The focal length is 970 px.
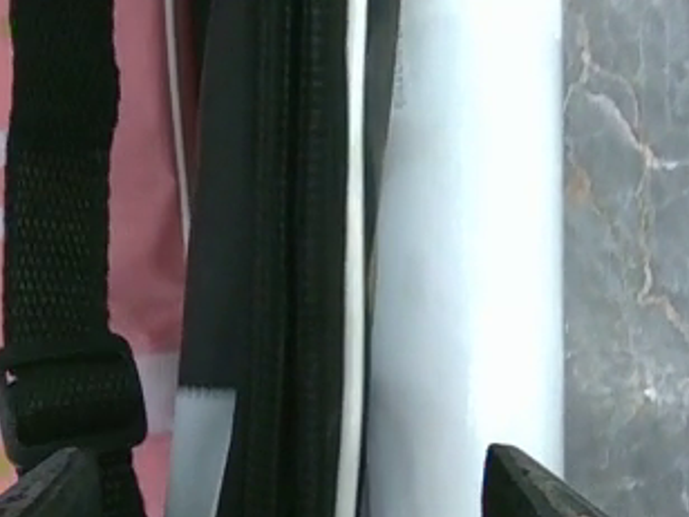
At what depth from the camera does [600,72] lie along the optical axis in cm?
34.8

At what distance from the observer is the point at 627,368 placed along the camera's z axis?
0.355 m

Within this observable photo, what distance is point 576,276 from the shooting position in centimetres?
35.3

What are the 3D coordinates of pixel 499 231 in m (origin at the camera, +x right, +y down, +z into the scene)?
(0.047, -0.008, 0.302)

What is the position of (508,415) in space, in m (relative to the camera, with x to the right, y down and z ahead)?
(0.052, 0.050, 0.306)

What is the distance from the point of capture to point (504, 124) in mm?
298

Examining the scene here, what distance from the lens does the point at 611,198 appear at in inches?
13.81

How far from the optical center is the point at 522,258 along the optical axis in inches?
12.00

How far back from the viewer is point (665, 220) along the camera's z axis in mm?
351

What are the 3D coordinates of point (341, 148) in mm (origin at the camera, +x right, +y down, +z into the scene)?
(-1, -14, 131)

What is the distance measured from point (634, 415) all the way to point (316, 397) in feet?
0.841

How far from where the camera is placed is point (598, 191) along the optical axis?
351 millimetres

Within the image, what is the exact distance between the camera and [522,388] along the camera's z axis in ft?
1.009
